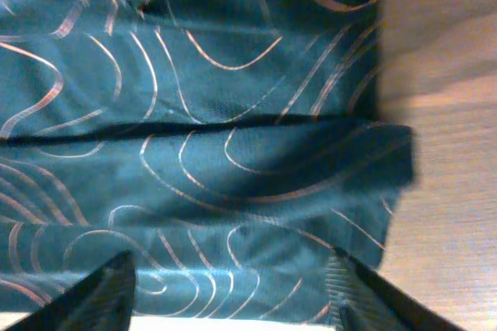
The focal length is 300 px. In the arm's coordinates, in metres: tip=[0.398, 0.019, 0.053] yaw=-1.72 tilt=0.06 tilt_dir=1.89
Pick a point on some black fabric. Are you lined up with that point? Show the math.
Black fabric: pixel (159, 119)
Spot straight below the gripper: (236, 176)
Gap right in the picture ≈ -0.038 m
Gap up in the picture ≈ 0.029 m
Picture right, in the arm's axes = (cos(yaw), sin(yaw)) = (cos(-1.72), sin(-1.72)) = (-0.149, -0.989)
Picture up, in the arm's axes = (-sin(yaw), cos(yaw)) = (0.989, -0.149)
Move = gap right × picture right + gap up × picture up = -0.038 × (-0.149, -0.989) + 0.029 × (0.989, -0.149) = (0.034, 0.033) m
Goal = tip + move = (0.398, 0.019) + (0.034, 0.033) = (0.432, 0.052) m
Distance to move = √(0.034² + 0.033²) = 0.047 m
Lined up (within 0.02 m)? 0.047 ≥ 0.02, so no
